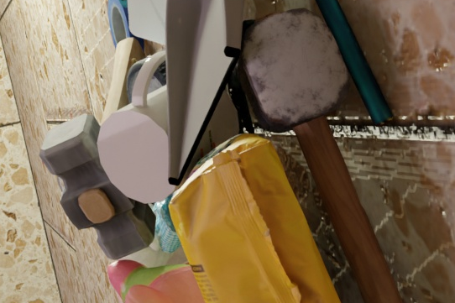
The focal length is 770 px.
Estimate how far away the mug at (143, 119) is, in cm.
60.5
